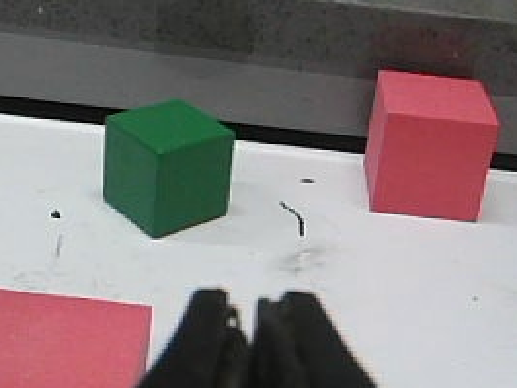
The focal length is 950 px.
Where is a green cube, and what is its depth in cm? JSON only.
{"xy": [170, 155], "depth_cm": 45.7}
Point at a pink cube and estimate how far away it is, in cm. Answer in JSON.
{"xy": [434, 125], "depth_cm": 49.6}
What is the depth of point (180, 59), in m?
0.566
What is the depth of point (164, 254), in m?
0.463
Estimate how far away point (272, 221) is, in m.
0.502
